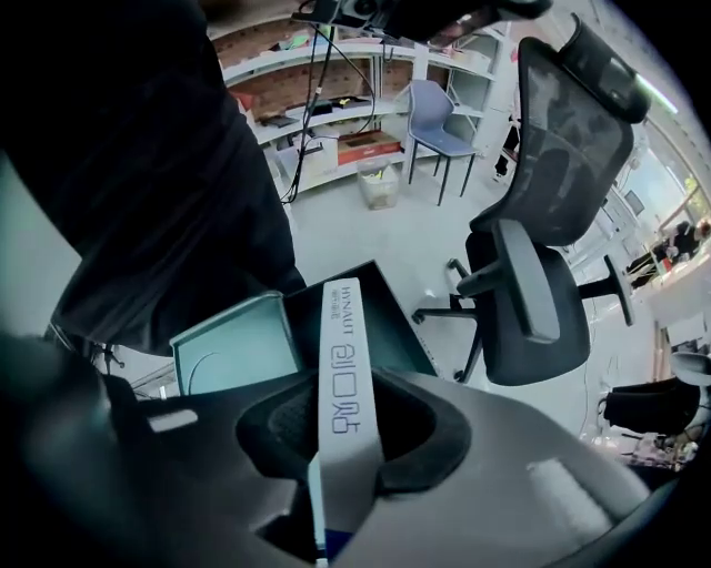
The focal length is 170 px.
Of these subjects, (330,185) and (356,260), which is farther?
(330,185)

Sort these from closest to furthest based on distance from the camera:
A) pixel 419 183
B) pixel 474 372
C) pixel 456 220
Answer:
pixel 474 372, pixel 456 220, pixel 419 183

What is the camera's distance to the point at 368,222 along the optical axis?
1135mm

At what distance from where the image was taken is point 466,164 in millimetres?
1433

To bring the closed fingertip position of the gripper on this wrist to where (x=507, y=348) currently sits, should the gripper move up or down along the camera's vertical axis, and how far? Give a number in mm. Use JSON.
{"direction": "down", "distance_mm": 109}

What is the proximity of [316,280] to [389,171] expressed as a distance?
0.992 meters

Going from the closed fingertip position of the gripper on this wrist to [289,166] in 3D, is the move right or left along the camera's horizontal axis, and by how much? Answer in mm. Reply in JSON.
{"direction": "left", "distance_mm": 438}

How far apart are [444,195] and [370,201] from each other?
667 mm

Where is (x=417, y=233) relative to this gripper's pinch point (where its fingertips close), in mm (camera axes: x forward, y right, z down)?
(969, 424, -399)

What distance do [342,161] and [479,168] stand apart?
1.557 metres

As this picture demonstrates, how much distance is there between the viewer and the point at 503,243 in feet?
0.760

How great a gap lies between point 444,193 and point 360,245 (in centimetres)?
91.8

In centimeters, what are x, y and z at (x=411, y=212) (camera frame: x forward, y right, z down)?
(115.4, 41.4, -53.4)

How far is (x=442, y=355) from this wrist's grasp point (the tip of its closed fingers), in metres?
0.868

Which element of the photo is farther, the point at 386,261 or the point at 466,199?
the point at 466,199

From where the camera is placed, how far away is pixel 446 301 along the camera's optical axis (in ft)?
2.894

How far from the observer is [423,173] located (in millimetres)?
1353

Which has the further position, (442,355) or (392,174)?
(392,174)

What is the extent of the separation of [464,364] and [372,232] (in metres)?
0.966

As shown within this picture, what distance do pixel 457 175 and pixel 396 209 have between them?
2.905 ft

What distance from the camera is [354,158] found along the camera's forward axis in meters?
1.189

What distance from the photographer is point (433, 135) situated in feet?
3.014

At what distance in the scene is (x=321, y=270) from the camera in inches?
39.79

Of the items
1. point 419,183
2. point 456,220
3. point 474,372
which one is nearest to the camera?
point 474,372

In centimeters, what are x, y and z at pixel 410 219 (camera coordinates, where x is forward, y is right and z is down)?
(112.9, 39.3, -47.0)

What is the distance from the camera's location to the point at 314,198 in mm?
1274

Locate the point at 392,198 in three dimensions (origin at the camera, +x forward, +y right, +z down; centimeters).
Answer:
(112.0, 26.7, -62.6)
